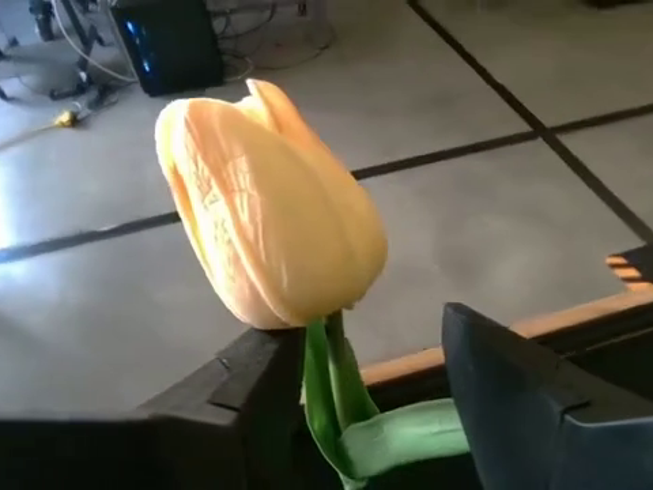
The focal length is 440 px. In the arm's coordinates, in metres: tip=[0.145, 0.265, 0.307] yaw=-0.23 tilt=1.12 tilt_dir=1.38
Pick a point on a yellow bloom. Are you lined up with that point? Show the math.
Yellow bloom: pixel (271, 204)
Spot straight below the gripper: (379, 325)
Error right in the image ≈ -0.021 m
Error up in the image ≈ 0.010 m
Image right, in the arm's axes = (cos(yaw), sin(yaw)) = (cos(-0.23), sin(-0.23)) = (0.974, -0.228)
Image up, in the arm's axes = (-sin(yaw), cos(yaw)) = (0.228, 0.974)
Move = error right × image right + error up × image up = -0.021 × (0.974, -0.228) + 0.010 × (0.228, 0.974) = (-0.018, 0.015) m
Goal = tip + move = (0.145, 0.265) + (-0.018, 0.015) = (0.127, 0.280) m
Distance to move = √((-0.018)² + 0.015²) = 0.023 m
Lined up (within 0.02 m)? 0.023 ≥ 0.02, so no
